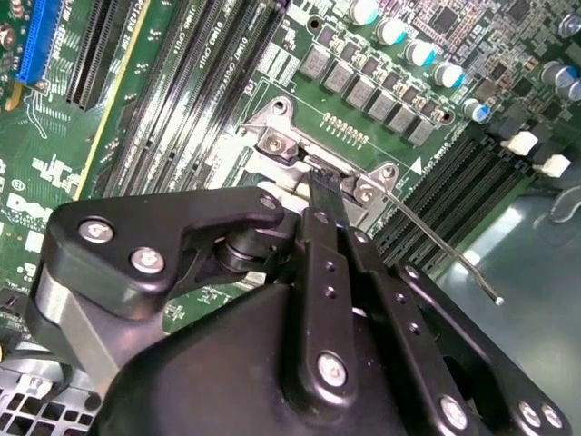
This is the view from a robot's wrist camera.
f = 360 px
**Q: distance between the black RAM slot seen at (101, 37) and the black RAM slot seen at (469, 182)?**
15.7 cm

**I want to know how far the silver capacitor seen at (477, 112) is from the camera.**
13.9 cm

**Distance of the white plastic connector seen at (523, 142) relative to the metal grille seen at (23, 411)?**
32.1 cm

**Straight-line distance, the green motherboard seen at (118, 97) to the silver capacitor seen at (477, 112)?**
13.0 cm

